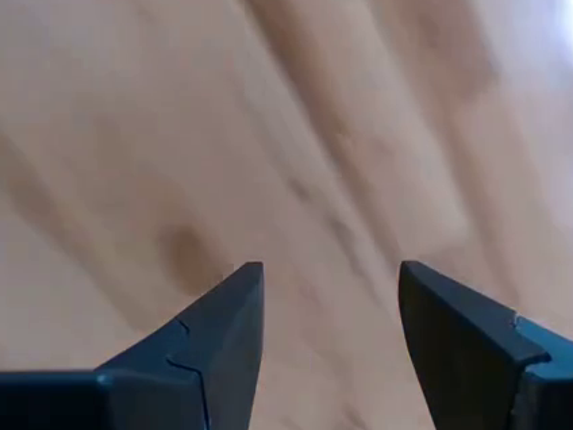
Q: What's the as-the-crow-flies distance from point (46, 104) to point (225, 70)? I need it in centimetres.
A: Around 5.9 cm.
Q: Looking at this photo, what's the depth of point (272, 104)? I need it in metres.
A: Close to 0.160 m.
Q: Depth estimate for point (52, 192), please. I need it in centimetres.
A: It's roughly 14.5 cm from the lens.
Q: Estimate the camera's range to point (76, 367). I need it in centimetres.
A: It's 15.9 cm away.
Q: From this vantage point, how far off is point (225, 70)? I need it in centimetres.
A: Somewhere near 15.3 cm.
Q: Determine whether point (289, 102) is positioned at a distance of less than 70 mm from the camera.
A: no
